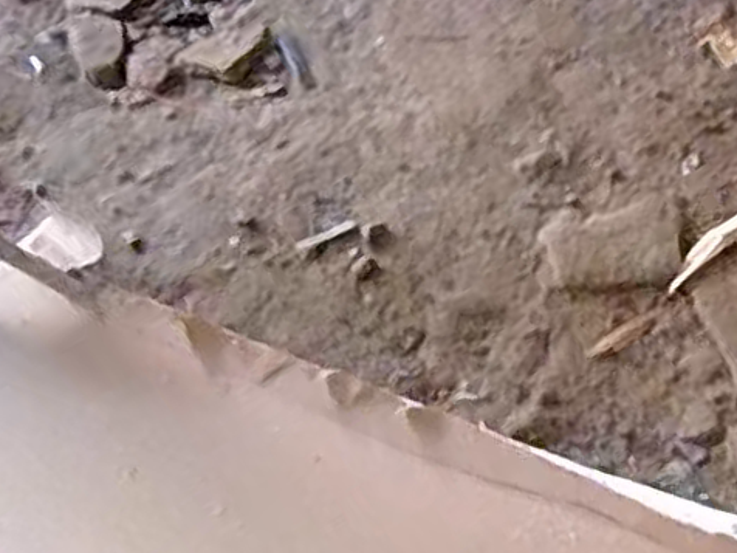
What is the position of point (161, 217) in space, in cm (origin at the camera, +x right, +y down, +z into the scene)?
(-8.8, -2.5, 45.0)

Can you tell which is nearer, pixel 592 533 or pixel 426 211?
pixel 592 533

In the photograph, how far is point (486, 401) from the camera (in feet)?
1.300

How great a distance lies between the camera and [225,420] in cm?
37.2

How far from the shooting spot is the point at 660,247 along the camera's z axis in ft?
1.417

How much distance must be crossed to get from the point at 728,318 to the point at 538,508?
5.09 inches

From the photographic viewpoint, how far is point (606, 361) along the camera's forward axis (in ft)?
1.325

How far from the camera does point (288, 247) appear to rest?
0.440 metres

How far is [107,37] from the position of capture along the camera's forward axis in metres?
0.519

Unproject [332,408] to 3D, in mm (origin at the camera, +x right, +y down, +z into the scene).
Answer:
(-13, 47, 369)

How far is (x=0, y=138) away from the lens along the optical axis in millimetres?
482

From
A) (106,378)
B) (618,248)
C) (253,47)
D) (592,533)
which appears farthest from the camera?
(253,47)

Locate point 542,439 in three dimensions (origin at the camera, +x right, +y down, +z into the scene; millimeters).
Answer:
(65, 61, 384)

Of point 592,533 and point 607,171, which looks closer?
point 592,533

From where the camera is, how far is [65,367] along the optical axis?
0.392m

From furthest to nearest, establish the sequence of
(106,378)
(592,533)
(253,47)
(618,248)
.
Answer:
(253,47) → (618,248) → (106,378) → (592,533)

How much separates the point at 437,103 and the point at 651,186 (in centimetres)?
10.6

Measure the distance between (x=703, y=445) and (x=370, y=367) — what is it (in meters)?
0.129

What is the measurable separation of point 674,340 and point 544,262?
0.204ft

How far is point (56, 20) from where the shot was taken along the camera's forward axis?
0.533m

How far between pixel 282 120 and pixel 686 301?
0.201 meters

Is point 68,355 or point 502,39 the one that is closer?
point 68,355

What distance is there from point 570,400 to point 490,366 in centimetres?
3.4
